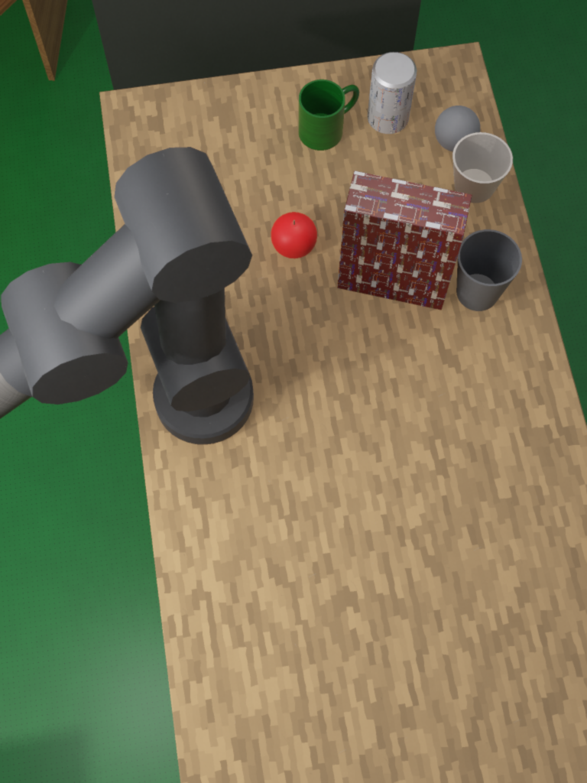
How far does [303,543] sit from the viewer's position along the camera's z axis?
144.8cm

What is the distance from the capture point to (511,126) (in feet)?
8.250

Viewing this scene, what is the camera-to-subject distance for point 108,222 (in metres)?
2.416

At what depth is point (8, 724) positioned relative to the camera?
79.33 inches

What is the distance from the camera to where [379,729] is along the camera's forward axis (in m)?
1.359

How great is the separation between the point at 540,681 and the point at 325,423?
17.58 inches

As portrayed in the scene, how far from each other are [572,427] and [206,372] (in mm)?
545

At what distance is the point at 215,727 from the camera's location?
1.359m

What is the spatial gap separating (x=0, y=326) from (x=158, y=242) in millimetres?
1383

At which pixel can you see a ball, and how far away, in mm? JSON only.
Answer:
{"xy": [455, 125], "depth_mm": 1620}

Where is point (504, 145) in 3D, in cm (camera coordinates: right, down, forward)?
(31.4, -36.7, 159.7)

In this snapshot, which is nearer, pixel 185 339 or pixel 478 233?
pixel 185 339

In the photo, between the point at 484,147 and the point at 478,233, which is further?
the point at 484,147

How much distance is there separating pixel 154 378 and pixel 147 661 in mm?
754

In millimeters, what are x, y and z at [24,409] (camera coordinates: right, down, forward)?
(-564, 38, 2249)

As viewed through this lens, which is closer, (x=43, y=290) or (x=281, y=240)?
(x=43, y=290)

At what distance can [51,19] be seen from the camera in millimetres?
2501

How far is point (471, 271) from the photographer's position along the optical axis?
62.50 inches
